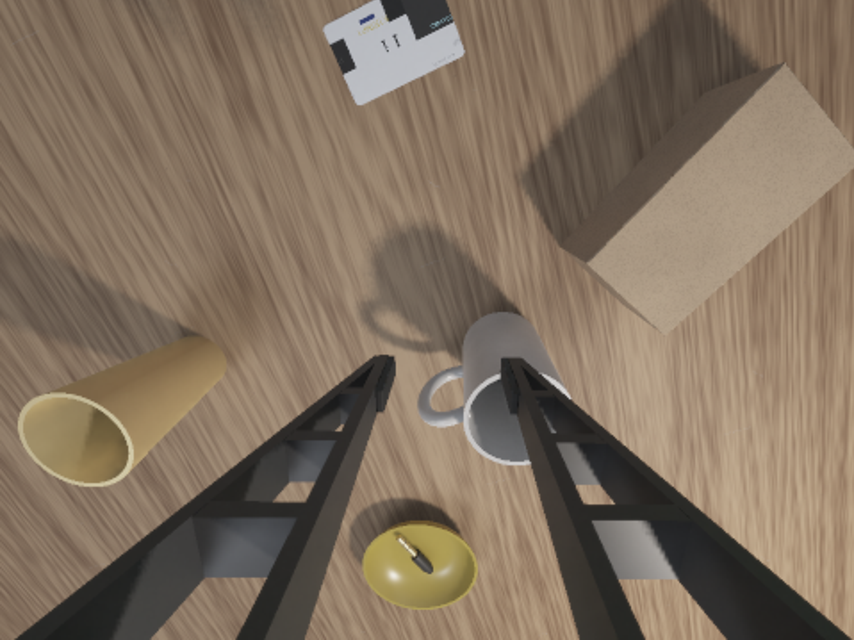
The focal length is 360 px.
Q: Is the cup at column 129, row 400 to the gripper's left or to its right?
A: left
Q: Suppose you drive the end effector forward by 10 inches. Would you still come up short of the card? True or false?
A: False
Q: How much does the wrist need to advance for the fingertips to be even with the plug? [inches] Round it. Just the number.
A: 7
Q: How far are you from the box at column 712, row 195? Measure from the fingertips. [inches] Round it. Just the number.
A: 8
Q: How far is it, along the gripper's heading, from the fingertips to the bowl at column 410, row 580? [inches] Round it. Just the number.
A: 7
Q: How far must the end effector move forward until its tips are level with the mug at column 491, row 402? [inches] Round it. Just the number.
A: 6
Q: Move the end effector until it points at the plug — how far in each direction, sideways and vertical? [inches] Round it. Just the number. Use signs: + is right and down.
A: (-1, 12)
Q: Is the separation between the spot at column 444, row 557 and the tool tip below 8 inches? True or false?
A: False
